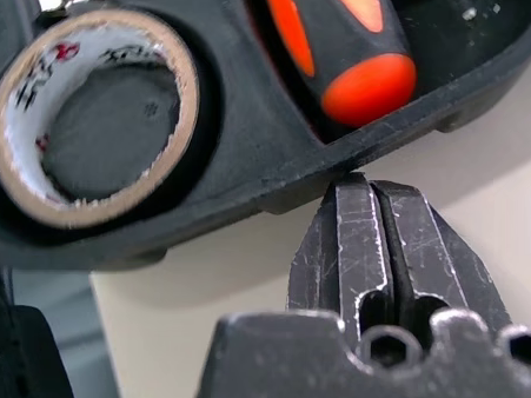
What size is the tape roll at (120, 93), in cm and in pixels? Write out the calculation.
Real span ≈ 5.3 cm
Edges: (7, 191), (182, 41)
Span in the image = sqrt((182 - 7)^2 + (191 - 41)^2) = 230 px
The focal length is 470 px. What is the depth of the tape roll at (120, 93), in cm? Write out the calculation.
Distance from the camera = focal length * real span / span in the image = 470 * 5.3 / 230 = 10.8 cm
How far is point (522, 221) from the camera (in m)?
0.111
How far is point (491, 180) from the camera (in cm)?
11.5
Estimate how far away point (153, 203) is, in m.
0.105
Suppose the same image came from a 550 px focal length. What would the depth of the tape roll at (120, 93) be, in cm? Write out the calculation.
Distance from the camera = focal length * real span / span in the image = 550 * 5.3 / 230 = 12.7 cm
